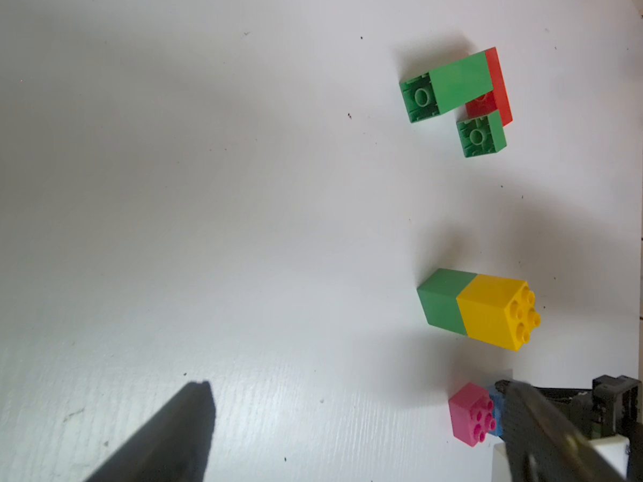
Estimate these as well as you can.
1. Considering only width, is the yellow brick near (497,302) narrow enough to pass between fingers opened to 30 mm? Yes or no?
no
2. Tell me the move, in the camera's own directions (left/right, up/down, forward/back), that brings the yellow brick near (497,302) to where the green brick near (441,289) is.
30 mm left, 0 mm up, 34 mm forward
